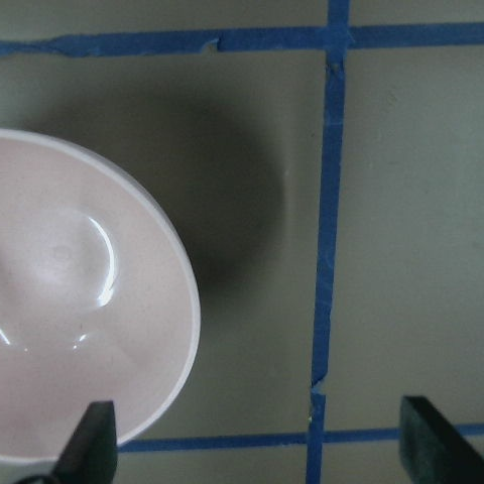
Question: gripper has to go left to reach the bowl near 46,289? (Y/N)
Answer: Y

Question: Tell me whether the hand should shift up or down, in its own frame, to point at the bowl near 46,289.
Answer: up

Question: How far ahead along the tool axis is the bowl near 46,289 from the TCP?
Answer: ~98 mm

